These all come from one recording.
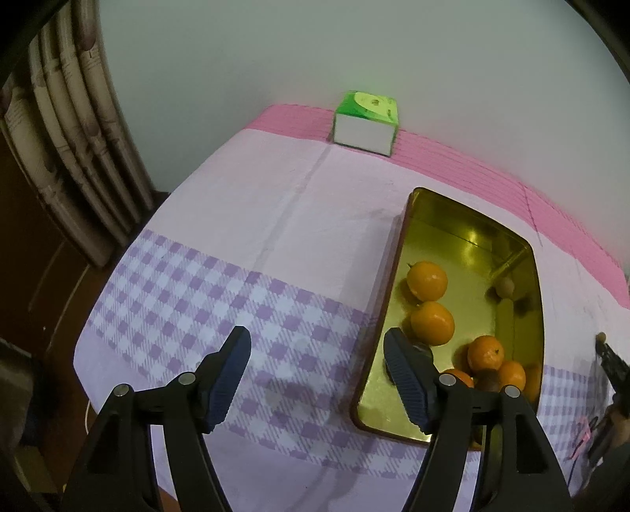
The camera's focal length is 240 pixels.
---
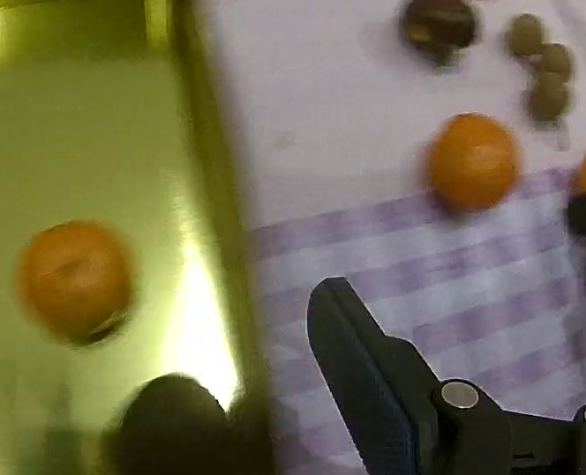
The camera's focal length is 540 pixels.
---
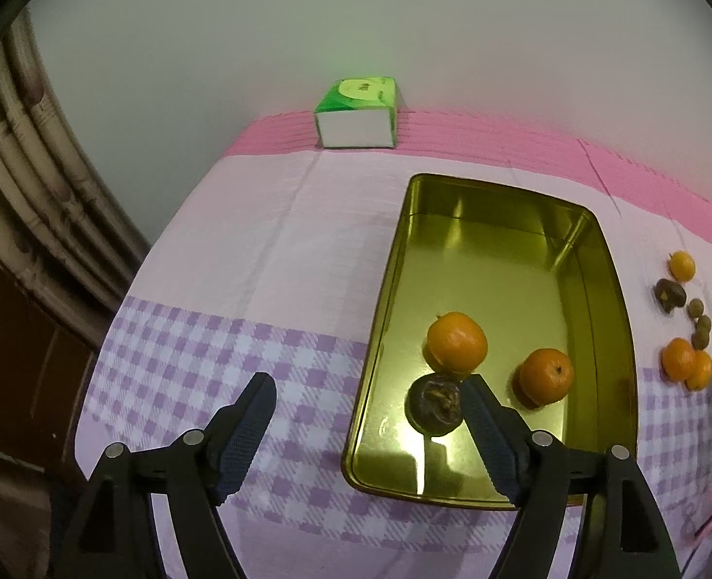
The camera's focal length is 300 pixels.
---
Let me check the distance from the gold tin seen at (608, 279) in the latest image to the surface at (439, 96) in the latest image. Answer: 36.5 cm
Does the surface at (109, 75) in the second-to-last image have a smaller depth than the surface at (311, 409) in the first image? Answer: nope
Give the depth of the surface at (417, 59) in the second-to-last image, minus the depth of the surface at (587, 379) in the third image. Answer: 9.1 cm
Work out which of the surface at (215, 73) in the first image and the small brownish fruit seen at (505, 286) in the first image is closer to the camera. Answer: the small brownish fruit seen at (505, 286) in the first image
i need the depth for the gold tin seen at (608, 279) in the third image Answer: 17.0 cm
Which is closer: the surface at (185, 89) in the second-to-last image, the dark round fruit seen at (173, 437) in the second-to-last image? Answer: the dark round fruit seen at (173, 437) in the second-to-last image
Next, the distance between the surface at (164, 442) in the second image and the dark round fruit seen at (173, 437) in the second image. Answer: 0.3 cm
